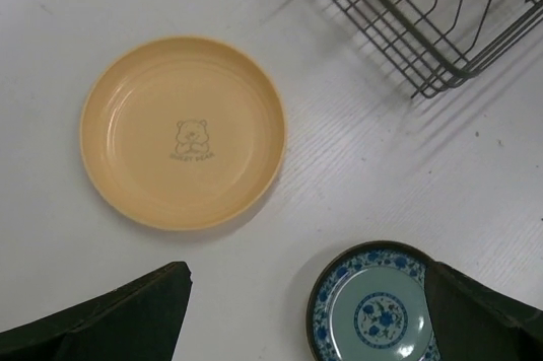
Q1. For a 0.09 meters opening, is the yellow plate located at (182, 126) narrow enough?
A1. no

Q2. the depth at the yellow plate located at (182, 126), in m?
A2. 0.408

Q3. what depth is the teal plate located at (371, 339) at
In m, please.
A3. 0.383

